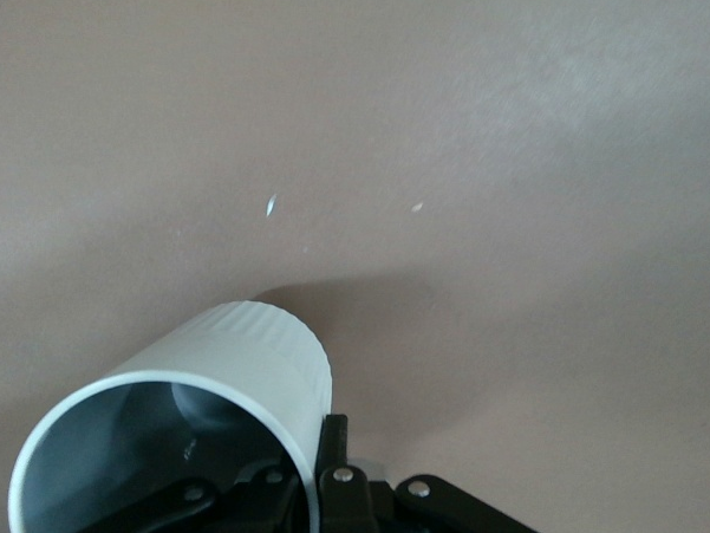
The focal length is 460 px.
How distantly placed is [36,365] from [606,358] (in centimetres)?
29.1

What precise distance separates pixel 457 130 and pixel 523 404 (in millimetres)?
135

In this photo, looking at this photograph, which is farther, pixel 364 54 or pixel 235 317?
pixel 364 54

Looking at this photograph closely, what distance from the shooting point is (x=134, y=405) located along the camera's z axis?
0.562 feet

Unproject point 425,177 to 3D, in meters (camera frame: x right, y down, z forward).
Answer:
(0.033, -0.041, 0.213)

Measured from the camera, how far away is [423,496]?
0.344 ft

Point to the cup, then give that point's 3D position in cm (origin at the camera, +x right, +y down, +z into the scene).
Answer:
[176,443], at (-7.5, 7.4, 18.9)

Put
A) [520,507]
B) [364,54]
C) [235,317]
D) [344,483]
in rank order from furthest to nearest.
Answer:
[520,507] → [364,54] → [235,317] → [344,483]

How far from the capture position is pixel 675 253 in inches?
8.23

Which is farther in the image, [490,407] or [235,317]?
[490,407]

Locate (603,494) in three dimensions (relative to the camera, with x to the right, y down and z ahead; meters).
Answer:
(0.124, 0.114, 0.226)

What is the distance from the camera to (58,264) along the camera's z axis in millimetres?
230

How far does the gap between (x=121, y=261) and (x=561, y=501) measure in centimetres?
25.3

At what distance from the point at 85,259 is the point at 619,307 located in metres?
0.262

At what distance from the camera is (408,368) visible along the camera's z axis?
22.5cm

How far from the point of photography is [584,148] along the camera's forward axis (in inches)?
8.12

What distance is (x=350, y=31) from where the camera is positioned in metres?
0.207

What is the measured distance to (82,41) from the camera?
21.5cm
